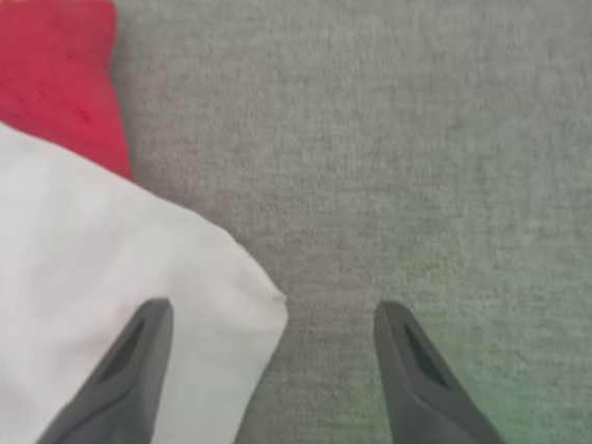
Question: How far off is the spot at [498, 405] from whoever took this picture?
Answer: Close to 10.9cm.

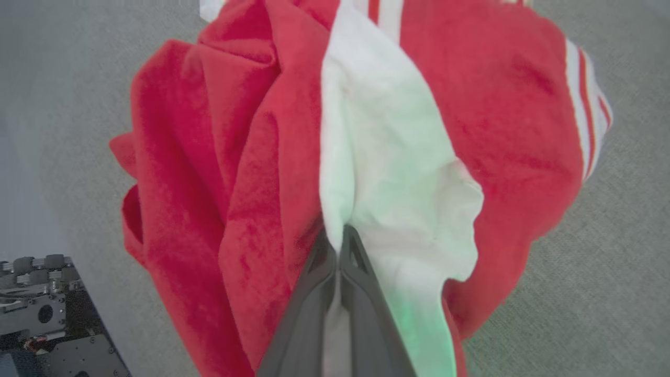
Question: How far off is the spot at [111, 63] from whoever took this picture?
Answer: Close to 17.3cm.

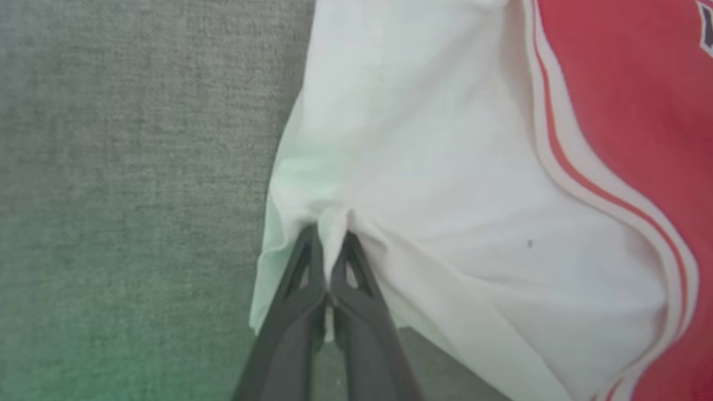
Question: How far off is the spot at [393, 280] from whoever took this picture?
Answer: Close to 10.2cm.

